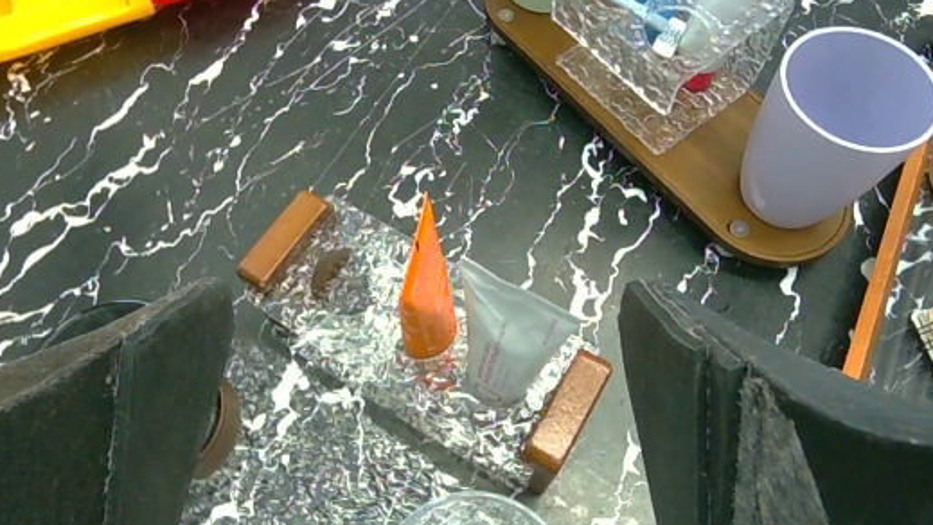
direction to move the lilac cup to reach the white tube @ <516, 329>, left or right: left
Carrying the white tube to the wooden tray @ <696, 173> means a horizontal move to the right in the frame.
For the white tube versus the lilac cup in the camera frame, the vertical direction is down.
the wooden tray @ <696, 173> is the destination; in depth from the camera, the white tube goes farther
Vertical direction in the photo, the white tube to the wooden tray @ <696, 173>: up.
